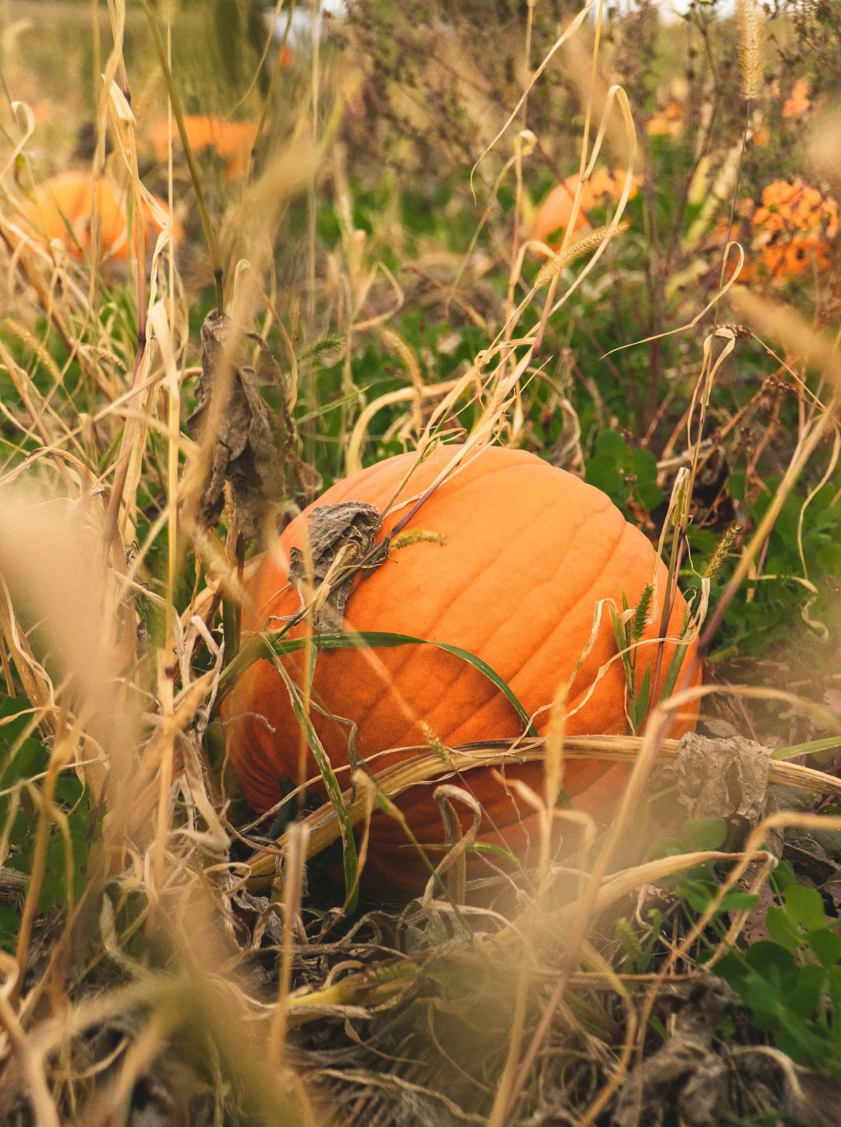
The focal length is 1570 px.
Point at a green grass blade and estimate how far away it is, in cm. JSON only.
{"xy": [364, 641], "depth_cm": 105.0}
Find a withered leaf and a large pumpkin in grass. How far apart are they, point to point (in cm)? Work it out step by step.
Withered leaf: at (237, 435), depth ≈ 97.7 cm
Large pumpkin in grass: at (476, 609), depth ≈ 109.3 cm
Offset in the image plane ≈ 18.9 cm
Depth offset = 109.3 − 97.7 = 11.6 cm
Total distance = √(offset in the image plane² + depth offset²) = √(18.9² + 11.6²) = 22.2 cm
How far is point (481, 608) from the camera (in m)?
1.09
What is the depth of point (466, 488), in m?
1.15
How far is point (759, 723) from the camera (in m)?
1.27
